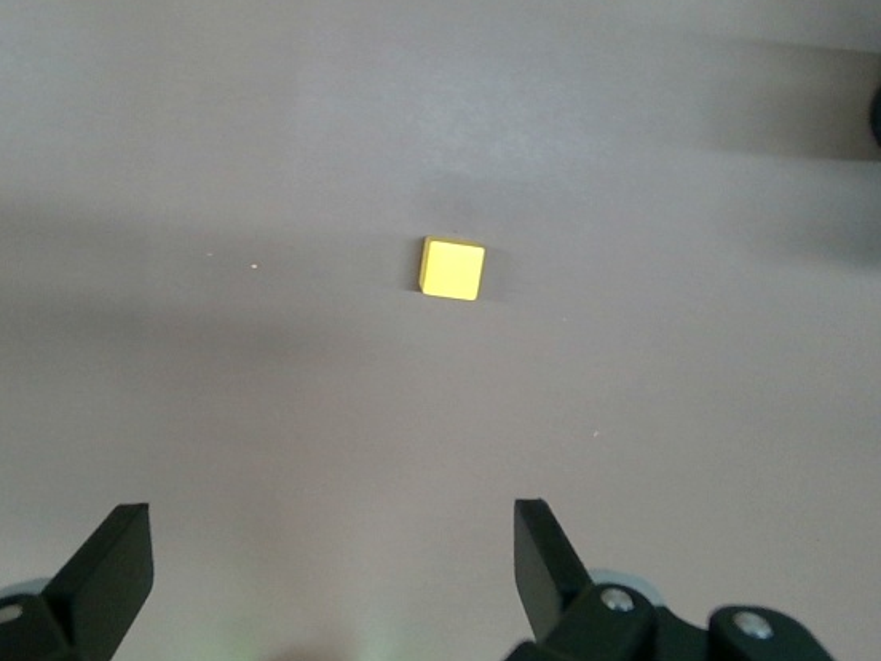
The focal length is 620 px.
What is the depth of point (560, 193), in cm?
59.3
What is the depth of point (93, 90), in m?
0.576
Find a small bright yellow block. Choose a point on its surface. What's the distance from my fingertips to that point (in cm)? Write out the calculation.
Where the fingertips would meet: at (333, 513), depth ≈ 16.4 cm
Small bright yellow block: at (454, 262), depth ≈ 56.0 cm
Ahead = object depth - fingertip depth = 56.0 - 16.4 = 39.6 cm
Right of the fingertips ≈ 8.3 cm
Down from the fingertips ≈ -8.3 cm
Straight-line distance = sqrt(ahead^2 + right^2 + down^2) = sqrt(39.6^2 + 8.3^2 + (-8.3)^2) = 41.3 cm
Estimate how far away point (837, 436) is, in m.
0.638
